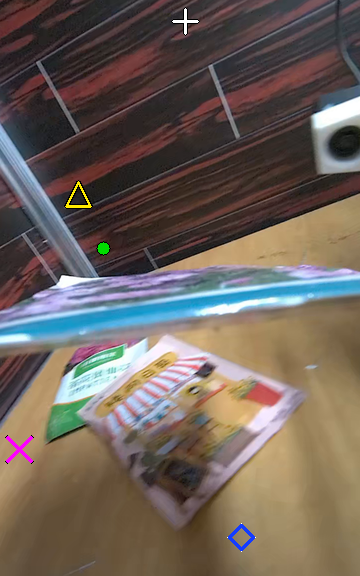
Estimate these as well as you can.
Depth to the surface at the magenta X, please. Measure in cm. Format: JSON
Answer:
{"estimate_cm": 31.6}
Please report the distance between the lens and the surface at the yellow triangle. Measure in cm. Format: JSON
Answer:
{"estimate_cm": 62.7}
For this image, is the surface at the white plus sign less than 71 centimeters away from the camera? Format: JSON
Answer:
{"estimate": true}
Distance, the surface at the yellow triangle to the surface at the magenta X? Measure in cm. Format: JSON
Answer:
{"estimate_cm": 45.0}
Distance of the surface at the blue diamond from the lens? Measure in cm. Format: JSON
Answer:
{"estimate_cm": 17.0}
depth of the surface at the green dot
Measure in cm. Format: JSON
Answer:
{"estimate_cm": 66.9}
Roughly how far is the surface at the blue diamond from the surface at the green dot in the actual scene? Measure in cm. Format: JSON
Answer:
{"estimate_cm": 56.7}
